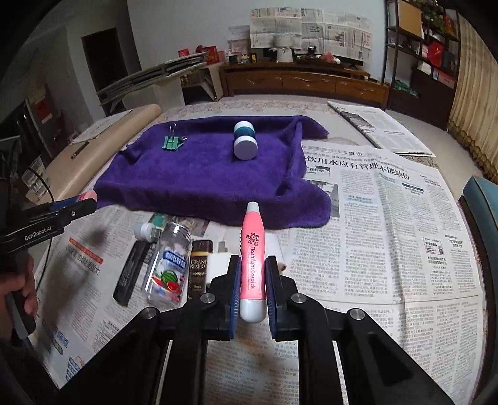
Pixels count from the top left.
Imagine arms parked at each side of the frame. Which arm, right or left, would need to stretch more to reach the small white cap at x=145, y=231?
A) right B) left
A
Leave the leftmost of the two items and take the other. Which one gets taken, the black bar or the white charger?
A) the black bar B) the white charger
B
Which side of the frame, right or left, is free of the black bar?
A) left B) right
B
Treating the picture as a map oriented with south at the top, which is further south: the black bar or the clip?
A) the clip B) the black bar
A
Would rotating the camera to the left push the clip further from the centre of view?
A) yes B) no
B
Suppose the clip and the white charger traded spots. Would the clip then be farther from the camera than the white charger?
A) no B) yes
A
